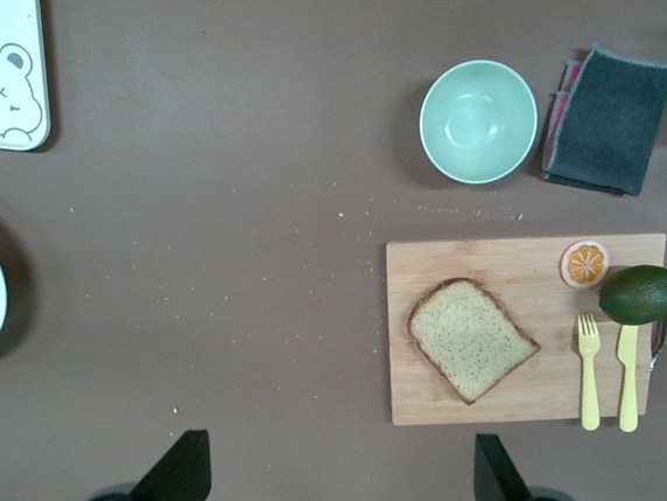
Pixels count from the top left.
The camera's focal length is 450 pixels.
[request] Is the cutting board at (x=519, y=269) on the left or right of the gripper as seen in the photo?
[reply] right
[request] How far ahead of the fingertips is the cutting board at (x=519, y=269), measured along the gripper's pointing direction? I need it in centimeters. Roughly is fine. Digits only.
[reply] 38
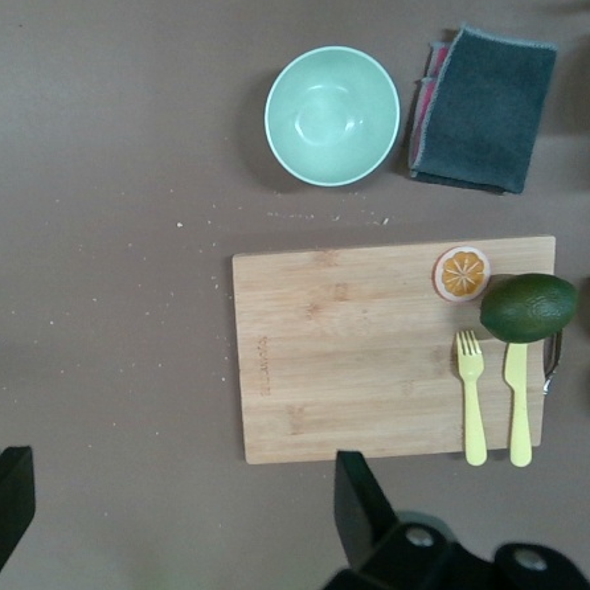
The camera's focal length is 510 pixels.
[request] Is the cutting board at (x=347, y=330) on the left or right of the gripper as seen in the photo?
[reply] right
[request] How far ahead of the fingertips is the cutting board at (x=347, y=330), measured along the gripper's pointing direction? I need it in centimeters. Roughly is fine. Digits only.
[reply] 37
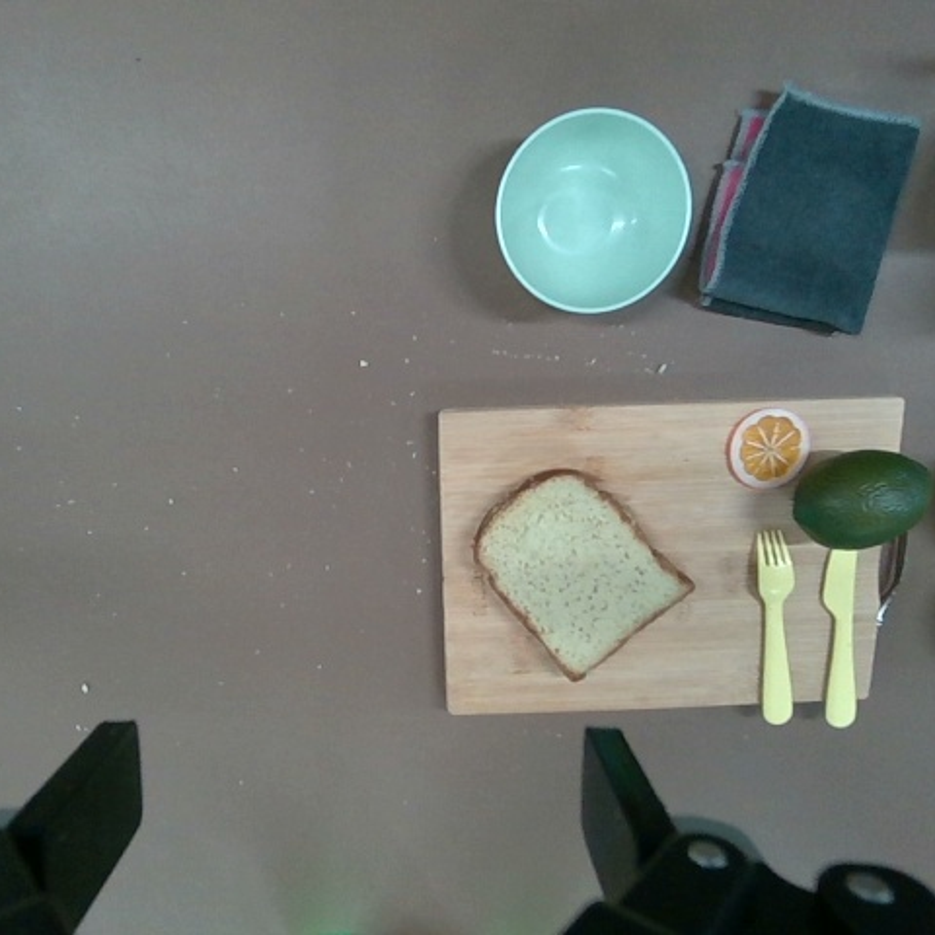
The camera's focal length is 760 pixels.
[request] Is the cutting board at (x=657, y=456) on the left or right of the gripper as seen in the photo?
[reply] right
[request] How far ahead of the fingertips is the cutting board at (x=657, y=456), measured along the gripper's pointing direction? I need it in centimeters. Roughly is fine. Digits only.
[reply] 38
